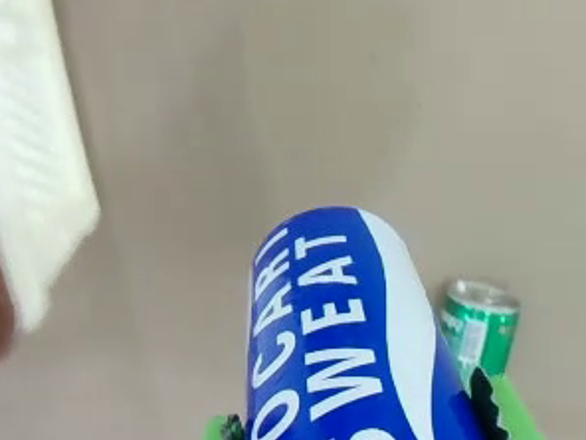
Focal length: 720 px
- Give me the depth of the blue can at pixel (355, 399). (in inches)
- 4.8 in.
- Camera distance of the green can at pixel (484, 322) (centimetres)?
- 45.3 cm, roughly.
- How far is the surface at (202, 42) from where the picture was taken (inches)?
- Around 17.2 in.
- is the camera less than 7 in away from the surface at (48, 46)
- no
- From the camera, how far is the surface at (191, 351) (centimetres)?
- It's about 49.0 cm away.
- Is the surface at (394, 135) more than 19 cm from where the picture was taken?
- yes
